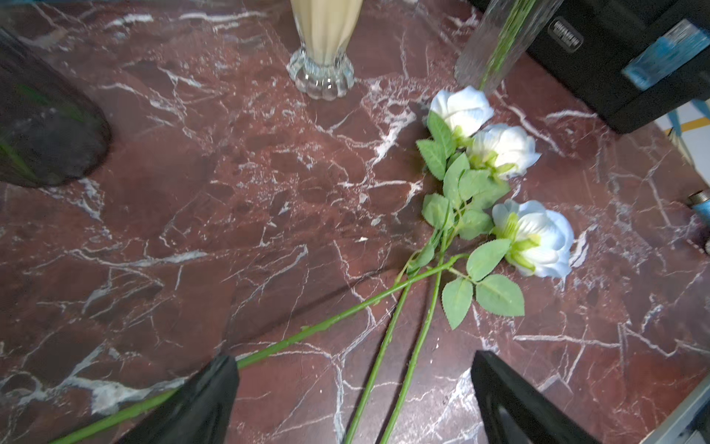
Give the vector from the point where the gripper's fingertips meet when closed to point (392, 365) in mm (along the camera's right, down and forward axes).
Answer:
(37, 84, 152)

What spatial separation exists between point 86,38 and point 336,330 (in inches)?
17.79

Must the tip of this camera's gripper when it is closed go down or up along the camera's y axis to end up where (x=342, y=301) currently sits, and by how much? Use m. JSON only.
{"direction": "down", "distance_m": 0.028}

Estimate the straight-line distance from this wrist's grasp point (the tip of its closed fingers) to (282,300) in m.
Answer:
0.171

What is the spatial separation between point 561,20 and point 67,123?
68.0 centimetres

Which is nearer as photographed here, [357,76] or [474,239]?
[474,239]

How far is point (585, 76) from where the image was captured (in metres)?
0.433

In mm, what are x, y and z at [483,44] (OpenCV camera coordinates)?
(184, -236, 354)

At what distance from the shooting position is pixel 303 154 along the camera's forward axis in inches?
12.20

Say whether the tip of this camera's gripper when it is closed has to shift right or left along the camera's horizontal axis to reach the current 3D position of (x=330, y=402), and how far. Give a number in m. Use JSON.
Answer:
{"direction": "left", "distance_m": 0.022}

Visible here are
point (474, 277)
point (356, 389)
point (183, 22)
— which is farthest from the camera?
point (183, 22)

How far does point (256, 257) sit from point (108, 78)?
276 mm

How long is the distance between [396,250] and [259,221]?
157mm

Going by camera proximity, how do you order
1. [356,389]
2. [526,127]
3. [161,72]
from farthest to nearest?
1. [526,127]
2. [161,72]
3. [356,389]

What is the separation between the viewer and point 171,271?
0.784 ft

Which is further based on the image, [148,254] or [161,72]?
[161,72]

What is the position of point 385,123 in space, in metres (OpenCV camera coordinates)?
(0.044, -0.129, 0.352)

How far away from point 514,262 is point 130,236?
1.343 ft

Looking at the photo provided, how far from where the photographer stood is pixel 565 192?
37.4 centimetres

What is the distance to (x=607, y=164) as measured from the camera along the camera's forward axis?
41.4 centimetres

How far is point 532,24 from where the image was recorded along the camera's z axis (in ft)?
1.030

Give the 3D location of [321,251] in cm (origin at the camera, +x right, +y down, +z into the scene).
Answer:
(-3.7, 3.2, 27.2)

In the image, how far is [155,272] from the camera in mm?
236

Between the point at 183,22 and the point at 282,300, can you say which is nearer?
the point at 282,300

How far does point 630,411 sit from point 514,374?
35.8 centimetres

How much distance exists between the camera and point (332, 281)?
0.866 ft

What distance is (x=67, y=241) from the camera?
231 millimetres
